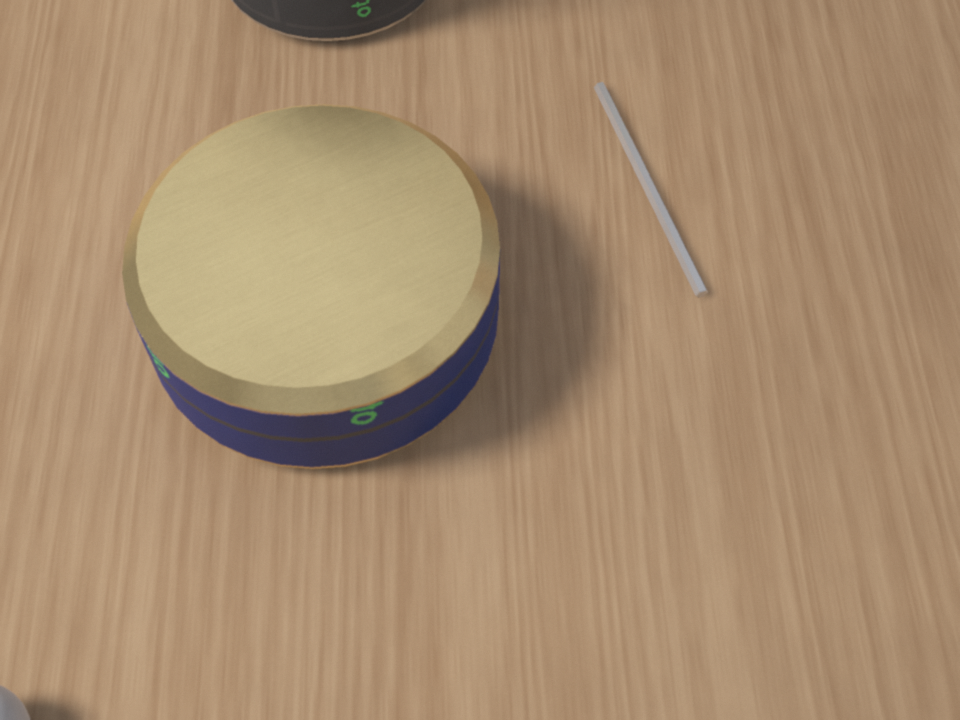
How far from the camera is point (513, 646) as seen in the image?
265 millimetres

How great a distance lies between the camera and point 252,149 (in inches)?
11.38

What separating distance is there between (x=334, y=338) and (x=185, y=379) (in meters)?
0.033

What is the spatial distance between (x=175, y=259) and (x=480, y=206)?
69mm

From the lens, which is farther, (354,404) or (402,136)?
(402,136)

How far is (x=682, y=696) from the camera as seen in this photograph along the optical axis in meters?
0.260

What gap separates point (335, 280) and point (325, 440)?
0.035m

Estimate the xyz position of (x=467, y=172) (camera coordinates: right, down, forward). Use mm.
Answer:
(-3, -44, 288)

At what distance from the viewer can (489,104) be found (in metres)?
0.342

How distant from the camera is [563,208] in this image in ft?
1.063

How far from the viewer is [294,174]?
11.23 inches

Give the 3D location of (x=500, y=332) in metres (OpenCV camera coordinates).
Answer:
(0.005, -0.007, 0.305)

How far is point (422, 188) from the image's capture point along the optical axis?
283 mm

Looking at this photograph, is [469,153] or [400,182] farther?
[469,153]

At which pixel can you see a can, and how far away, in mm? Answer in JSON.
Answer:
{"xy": [316, 284], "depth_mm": 270}

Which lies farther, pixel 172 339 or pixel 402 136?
pixel 402 136

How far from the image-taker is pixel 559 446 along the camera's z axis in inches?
11.39

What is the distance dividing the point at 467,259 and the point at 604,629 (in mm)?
86
